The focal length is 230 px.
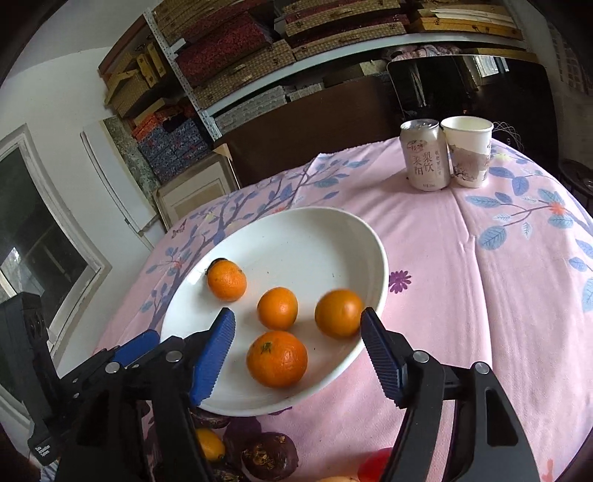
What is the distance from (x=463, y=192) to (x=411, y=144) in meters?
0.091

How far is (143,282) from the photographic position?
16.80 inches

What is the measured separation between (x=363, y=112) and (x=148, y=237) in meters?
1.435

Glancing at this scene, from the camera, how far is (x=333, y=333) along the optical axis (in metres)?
0.154

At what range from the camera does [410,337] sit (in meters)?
0.151

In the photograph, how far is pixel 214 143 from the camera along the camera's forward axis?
3.492 ft

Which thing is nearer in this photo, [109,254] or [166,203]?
[109,254]

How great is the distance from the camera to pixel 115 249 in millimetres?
1032

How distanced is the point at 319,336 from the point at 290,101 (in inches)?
43.49

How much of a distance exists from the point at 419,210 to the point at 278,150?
0.934 m

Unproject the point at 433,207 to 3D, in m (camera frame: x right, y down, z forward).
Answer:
(0.165, -0.056, 0.240)

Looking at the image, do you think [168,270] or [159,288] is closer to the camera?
[159,288]

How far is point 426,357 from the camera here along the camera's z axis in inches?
2.76

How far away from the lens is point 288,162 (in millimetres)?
1056

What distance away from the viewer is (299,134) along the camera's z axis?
3.172 ft

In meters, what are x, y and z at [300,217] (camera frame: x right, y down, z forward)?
(0.003, -0.046, 0.295)

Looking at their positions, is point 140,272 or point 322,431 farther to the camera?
point 140,272

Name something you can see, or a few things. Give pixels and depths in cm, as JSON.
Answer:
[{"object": "largest orange", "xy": [277, 359], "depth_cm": 14.0}, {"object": "paper cup", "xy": [469, 152], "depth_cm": 19.6}, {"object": "drink can", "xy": [424, 159], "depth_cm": 23.6}]
